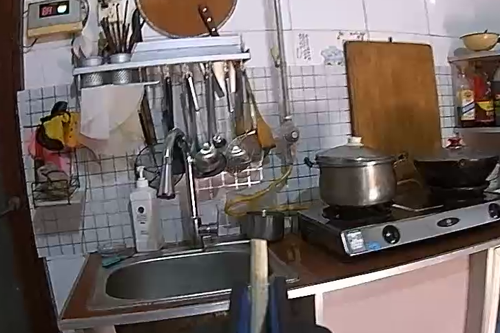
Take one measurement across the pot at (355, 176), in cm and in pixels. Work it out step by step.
True span ~ 25.1 cm
Opposite edges: (320, 190), (396, 157)
Span in the image = sqrt((396 - 320)**2 + (190 - 157)**2) = 83 px
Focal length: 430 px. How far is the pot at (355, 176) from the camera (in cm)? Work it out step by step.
Depth = focal length * true span / span in the image = 430 * 25.1 / 83 = 130.0 cm
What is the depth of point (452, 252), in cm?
108.0
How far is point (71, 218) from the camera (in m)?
1.374
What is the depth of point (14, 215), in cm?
133.0
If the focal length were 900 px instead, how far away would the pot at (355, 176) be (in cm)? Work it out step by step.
Depth = focal length * true span / span in the image = 900 * 25.1 / 83 = 272.2 cm
